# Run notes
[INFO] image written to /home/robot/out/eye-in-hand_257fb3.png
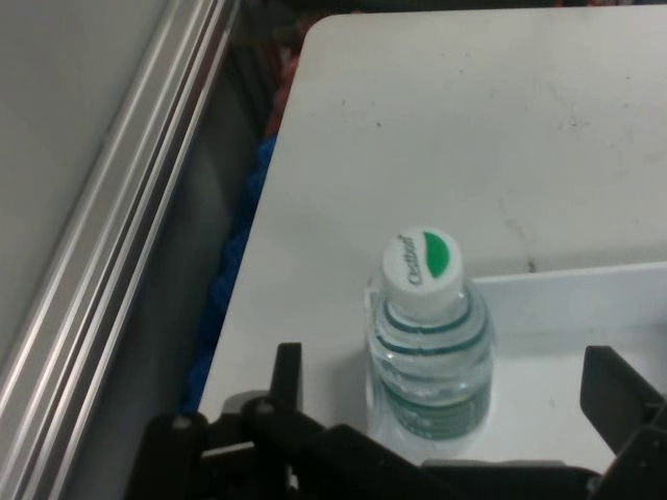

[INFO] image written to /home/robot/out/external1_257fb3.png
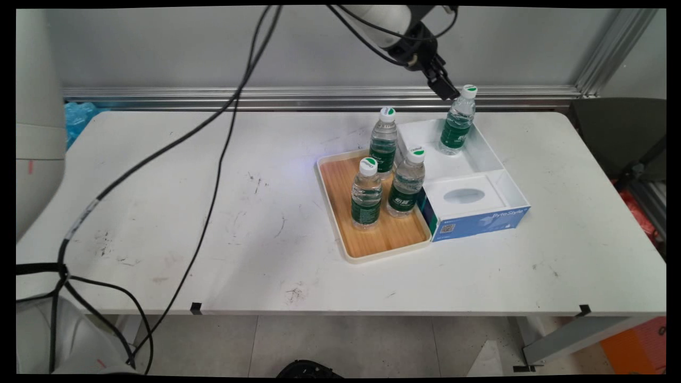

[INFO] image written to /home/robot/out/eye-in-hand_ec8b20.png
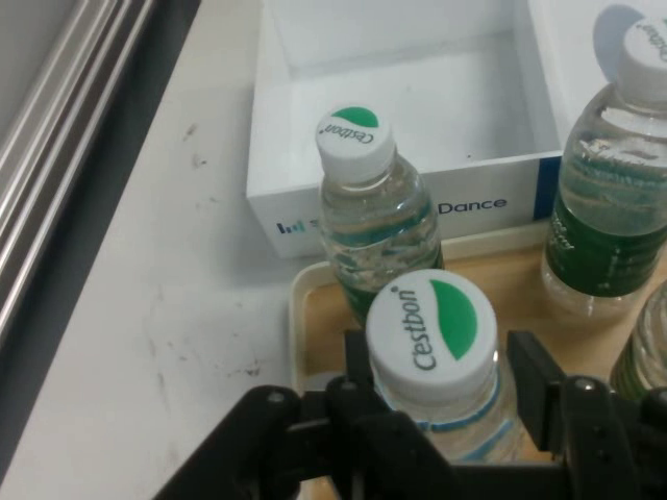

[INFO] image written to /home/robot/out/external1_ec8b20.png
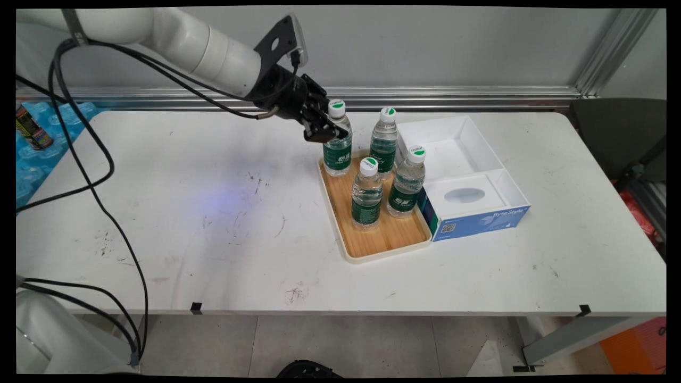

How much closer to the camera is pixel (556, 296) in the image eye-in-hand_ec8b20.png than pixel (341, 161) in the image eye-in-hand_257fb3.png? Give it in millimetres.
156 mm
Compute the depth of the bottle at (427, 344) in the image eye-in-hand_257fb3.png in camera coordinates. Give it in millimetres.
roughly 282 mm
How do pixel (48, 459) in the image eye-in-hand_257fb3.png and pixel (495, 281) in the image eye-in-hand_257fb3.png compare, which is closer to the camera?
pixel (495, 281) in the image eye-in-hand_257fb3.png
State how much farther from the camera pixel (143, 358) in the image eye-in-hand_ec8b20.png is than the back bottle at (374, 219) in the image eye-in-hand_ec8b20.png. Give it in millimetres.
roughly 158 mm
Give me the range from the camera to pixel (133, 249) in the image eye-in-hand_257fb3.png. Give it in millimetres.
roughly 618 mm
